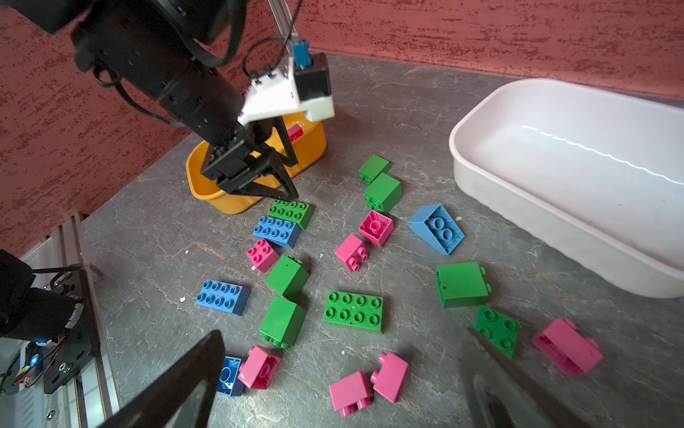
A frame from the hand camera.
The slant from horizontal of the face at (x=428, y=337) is 0°.
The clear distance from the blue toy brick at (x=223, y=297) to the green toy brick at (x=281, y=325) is 5.7 centimeters.
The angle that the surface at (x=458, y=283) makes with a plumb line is 89°.
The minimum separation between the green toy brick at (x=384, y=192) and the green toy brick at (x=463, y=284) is 10.0 centimeters.
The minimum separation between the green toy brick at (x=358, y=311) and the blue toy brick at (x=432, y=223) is 8.3 centimeters.
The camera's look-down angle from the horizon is 53°.
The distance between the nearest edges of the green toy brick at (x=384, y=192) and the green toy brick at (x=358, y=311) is 10.6 centimeters.
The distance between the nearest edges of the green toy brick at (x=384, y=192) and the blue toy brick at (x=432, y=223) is 3.7 centimeters.
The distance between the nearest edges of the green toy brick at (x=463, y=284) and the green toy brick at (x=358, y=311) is 5.6 centimeters.
